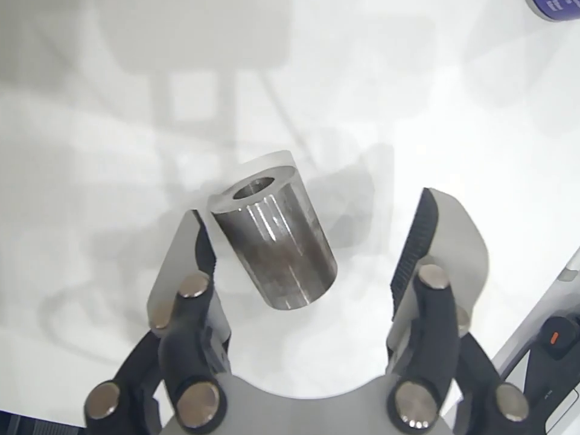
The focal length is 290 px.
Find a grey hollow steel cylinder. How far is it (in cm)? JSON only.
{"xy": [266, 216], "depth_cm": 10.1}
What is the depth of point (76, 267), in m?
0.134
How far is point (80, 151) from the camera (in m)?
0.117
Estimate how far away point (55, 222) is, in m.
0.125
